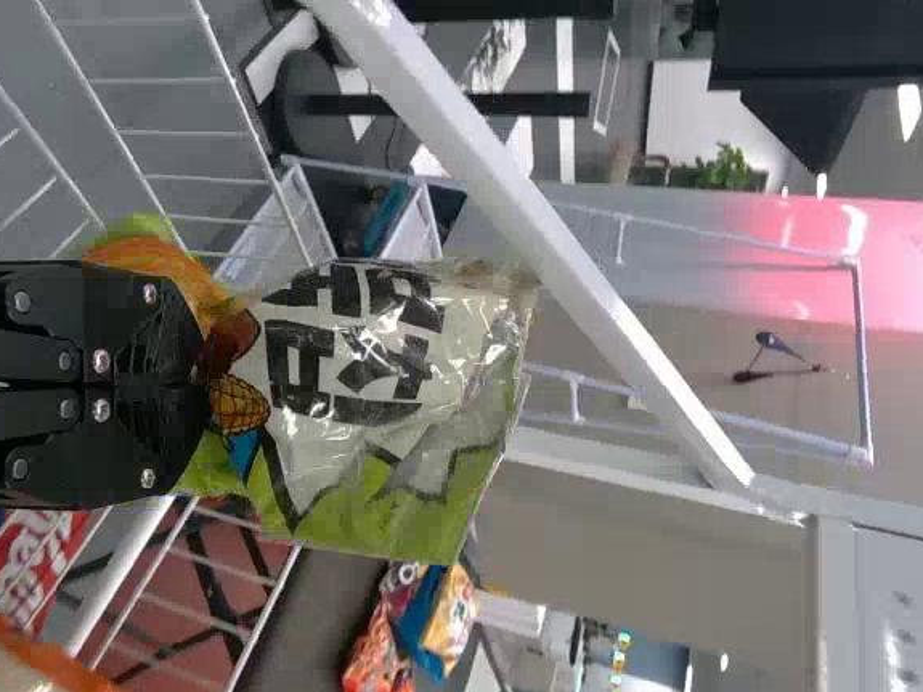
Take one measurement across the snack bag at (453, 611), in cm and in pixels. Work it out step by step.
True size ≈ 17.1 cm
Edge pixels: (439, 654), (466, 572)
Apparent size = √((466 - 439)² + (654 - 572)²) = 86 px
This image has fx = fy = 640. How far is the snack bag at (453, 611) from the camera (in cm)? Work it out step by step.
Depth = focal length × true size / apparent size = 640 × 17.1 / 86 = 127.3 cm
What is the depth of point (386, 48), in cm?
19.1
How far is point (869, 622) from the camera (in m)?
0.262
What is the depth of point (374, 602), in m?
1.173
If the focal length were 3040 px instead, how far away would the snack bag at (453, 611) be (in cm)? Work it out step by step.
Depth = focal length × true size / apparent size = 3040 × 17.1 / 86 = 604.5 cm
